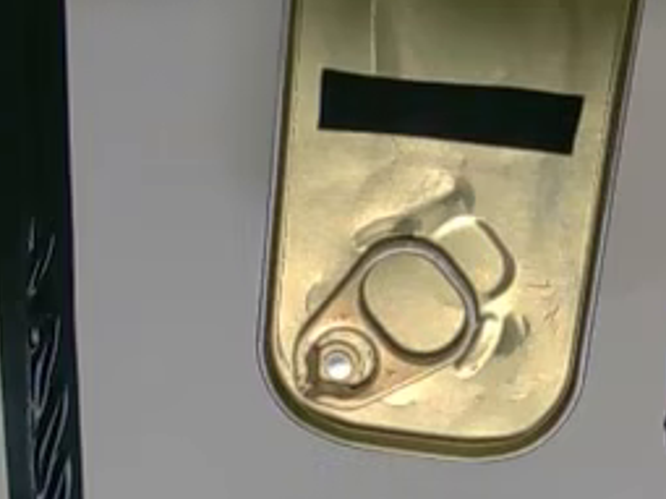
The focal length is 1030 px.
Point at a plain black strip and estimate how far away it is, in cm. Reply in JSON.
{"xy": [359, 103], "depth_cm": 17.1}
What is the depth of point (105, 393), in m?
0.23
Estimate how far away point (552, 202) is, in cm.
17.3
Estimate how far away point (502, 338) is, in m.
0.18
